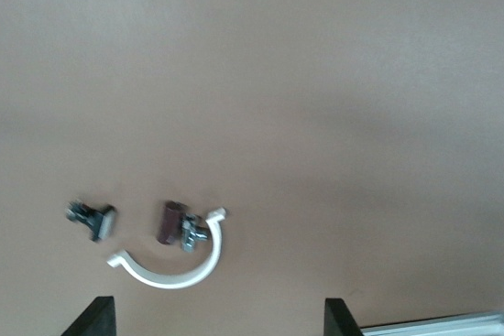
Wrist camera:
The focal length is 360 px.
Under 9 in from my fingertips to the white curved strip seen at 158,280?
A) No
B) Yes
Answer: A)
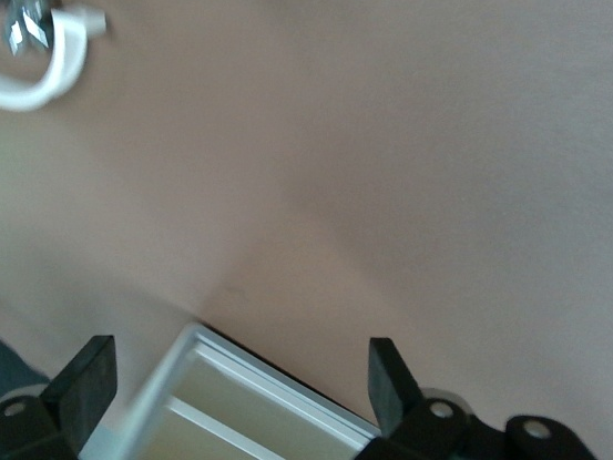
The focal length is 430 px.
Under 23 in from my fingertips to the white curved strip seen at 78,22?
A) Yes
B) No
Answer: A)
